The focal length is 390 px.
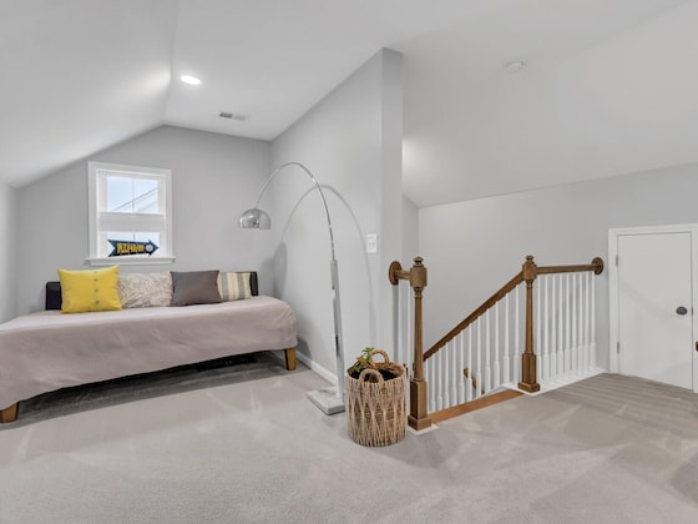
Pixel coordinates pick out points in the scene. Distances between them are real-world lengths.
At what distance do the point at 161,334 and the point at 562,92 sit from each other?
11.2 feet

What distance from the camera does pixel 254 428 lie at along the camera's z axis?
2.36 m

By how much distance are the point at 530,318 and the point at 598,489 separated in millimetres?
1370

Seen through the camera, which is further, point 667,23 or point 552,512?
point 667,23

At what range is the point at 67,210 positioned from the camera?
368 cm

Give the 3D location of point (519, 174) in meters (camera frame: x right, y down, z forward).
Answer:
(1.65, -0.85, 3.70)

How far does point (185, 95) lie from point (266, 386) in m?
2.45

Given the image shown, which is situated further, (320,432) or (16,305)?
(16,305)

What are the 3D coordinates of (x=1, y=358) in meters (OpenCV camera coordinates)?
(-2.12, 0.59, 2.50)

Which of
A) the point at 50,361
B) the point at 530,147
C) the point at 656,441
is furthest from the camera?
the point at 530,147

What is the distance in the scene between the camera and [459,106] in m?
3.16

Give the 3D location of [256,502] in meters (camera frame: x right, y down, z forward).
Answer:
(-0.39, 1.01, 1.66)

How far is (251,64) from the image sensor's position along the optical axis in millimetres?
2724

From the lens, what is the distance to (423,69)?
2.69 m

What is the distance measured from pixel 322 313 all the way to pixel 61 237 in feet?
8.11

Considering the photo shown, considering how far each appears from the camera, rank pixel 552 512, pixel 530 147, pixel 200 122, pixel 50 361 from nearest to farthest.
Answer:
pixel 552 512, pixel 50 361, pixel 530 147, pixel 200 122

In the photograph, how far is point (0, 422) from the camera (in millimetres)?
2536

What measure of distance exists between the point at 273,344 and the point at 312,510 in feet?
6.25

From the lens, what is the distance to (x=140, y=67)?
8.46ft

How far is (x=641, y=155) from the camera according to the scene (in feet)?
9.48

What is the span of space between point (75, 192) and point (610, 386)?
191 inches

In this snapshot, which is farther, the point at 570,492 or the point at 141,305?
the point at 141,305

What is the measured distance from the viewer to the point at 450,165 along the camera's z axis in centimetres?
401
